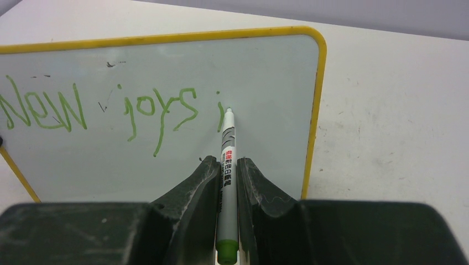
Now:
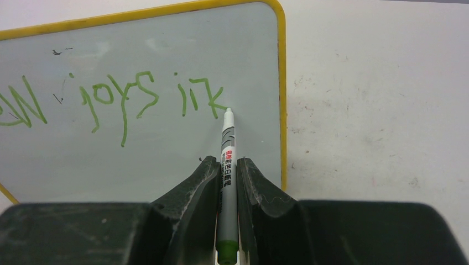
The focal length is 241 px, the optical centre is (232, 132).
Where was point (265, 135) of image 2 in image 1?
[292, 154]
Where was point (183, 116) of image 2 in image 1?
[218, 132]
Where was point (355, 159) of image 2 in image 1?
[367, 180]
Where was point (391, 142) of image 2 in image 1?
[400, 165]
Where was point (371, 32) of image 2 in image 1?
[381, 60]
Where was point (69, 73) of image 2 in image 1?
[118, 84]
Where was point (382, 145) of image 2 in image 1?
[392, 168]
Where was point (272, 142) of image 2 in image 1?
[297, 161]
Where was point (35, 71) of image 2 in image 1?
[86, 80]
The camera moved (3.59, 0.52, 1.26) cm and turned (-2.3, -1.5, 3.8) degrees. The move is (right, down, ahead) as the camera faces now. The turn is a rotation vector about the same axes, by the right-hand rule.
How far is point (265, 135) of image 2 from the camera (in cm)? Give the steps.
Same point in image 1: (292, 154)
Lens distortion: small
With the camera's turn undone = (292, 154) rotated by (2.3, 1.5, -3.8) degrees = (300, 140)
Shift in x = 300 - 265 = 35 px
Pixels from centre = 300 - 232 = 68 px
Depth = (focal length * move right - pixels from centre * move ahead) / shift = (241 * 3.59 - 68 * 1.26) / 35 = (865.19 - 85.68) / 35 = 779.51 / 35 = 22.3 cm
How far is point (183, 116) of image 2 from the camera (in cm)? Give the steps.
Same point in image 1: (218, 132)
Lens distortion: small
With the camera's turn undone = (218, 132) rotated by (2.3, 1.5, -3.8) degrees = (224, 123)
Shift in x = 224 - 183 = 41 px
Pixels from centre = 224 - 232 = -8 px
Depth = (focal length * move right - pixels from centre * move ahead) / shift = (241 * 3.59 - (-8) * 1.26) / 41 = (865.19 - (-10.08)) / 41 = 875.27 / 41 = 21.3 cm
